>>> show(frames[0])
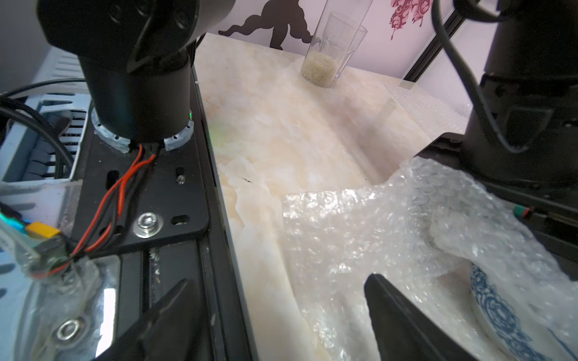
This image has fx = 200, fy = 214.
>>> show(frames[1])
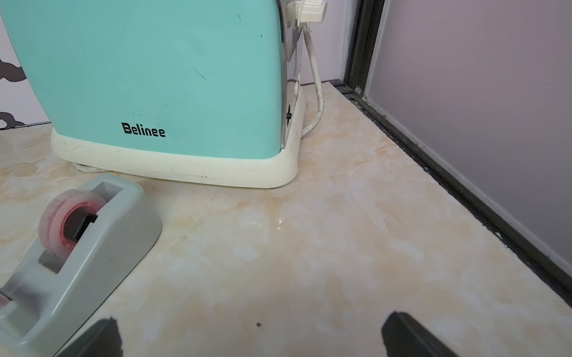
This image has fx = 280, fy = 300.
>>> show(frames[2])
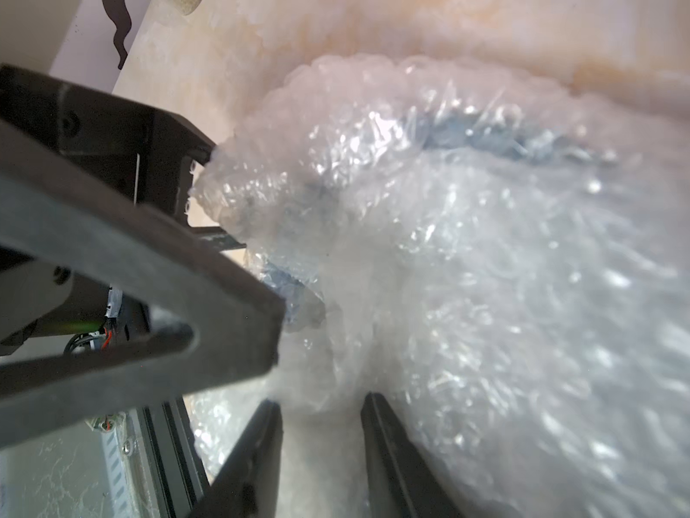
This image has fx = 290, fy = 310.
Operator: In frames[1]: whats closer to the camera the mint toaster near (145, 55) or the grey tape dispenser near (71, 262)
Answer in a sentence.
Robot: The nearer to the camera, of the mint toaster near (145, 55) and the grey tape dispenser near (71, 262), is the grey tape dispenser.
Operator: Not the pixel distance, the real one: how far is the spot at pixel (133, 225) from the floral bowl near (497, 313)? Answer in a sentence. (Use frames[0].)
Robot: A straight line from the spot at pixel (133, 225) to the floral bowl near (497, 313) would be 25.3 cm long.
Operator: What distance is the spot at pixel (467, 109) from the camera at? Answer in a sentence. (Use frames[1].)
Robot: By my estimate, the spot at pixel (467, 109) is 32.7 cm from the camera.
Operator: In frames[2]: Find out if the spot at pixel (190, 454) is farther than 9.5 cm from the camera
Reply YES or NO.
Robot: YES
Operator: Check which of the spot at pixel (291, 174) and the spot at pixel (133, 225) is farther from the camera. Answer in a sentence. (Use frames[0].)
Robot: Between the spot at pixel (291, 174) and the spot at pixel (133, 225), the more distant from the lens is the spot at pixel (291, 174).
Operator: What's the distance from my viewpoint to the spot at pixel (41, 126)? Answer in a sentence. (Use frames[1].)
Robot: The distance from the camera to the spot at pixel (41, 126) is 36.0 cm.
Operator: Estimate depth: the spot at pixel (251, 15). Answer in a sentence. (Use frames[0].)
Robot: The spot at pixel (251, 15) is at a depth of 43.8 cm.
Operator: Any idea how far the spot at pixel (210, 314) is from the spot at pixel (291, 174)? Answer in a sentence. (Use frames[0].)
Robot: Measured in 3D, the distance from the spot at pixel (210, 314) to the spot at pixel (291, 174) is 13.3 cm.
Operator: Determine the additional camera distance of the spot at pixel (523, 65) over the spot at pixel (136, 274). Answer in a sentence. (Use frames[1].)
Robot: The distance from the camera to the spot at pixel (523, 65) exceeds that to the spot at pixel (136, 274) by 6.0 cm.
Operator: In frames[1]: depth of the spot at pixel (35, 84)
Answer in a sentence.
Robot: In camera coordinates, the spot at pixel (35, 84) has a depth of 23.8 cm.
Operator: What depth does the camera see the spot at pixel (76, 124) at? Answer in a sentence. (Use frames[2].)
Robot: The depth of the spot at pixel (76, 124) is 8.4 cm.
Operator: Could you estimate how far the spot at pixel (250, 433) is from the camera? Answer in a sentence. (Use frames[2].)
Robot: From the lens, the spot at pixel (250, 433) is about 7.5 cm away.
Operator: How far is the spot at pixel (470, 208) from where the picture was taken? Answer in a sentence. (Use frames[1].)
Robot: Looking through the camera, the spot at pixel (470, 208) is about 30.3 cm away.
